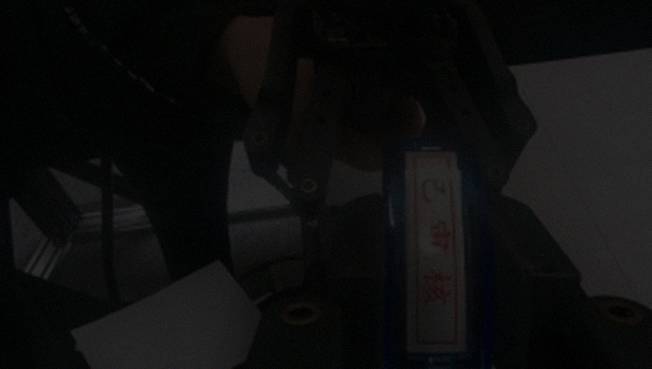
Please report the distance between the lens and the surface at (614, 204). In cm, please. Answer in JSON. {"answer_cm": 32.5}
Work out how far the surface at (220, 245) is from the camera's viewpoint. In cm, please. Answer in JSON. {"answer_cm": 50.0}
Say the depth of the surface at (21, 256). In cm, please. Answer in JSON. {"answer_cm": 147.1}
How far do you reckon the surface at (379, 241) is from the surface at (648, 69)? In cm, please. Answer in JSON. {"answer_cm": 47.6}
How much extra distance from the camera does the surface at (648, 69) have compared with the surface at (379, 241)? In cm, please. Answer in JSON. {"answer_cm": 35.2}
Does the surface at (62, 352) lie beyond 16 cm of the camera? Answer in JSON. {"answer": true}
